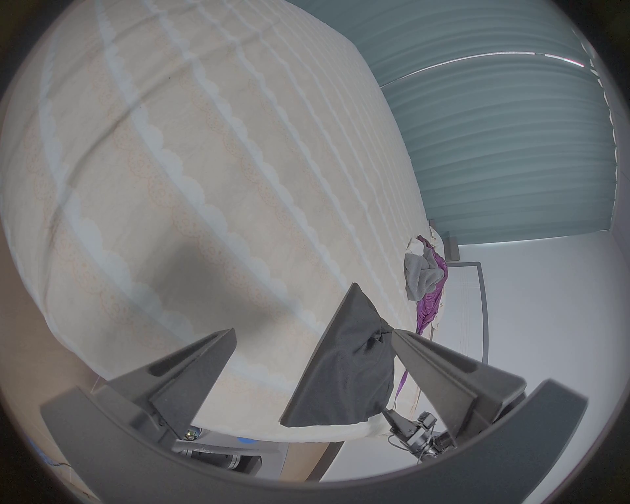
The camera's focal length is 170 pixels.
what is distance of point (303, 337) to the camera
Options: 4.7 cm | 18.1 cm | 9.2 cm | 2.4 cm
18.1 cm
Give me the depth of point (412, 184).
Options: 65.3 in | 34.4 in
34.4 in
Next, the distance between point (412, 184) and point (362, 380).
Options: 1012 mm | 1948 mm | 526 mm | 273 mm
1012 mm
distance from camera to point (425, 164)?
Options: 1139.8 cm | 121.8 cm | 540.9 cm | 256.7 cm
121.8 cm
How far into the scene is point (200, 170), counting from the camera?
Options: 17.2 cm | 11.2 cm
11.2 cm
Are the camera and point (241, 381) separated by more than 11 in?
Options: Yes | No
No
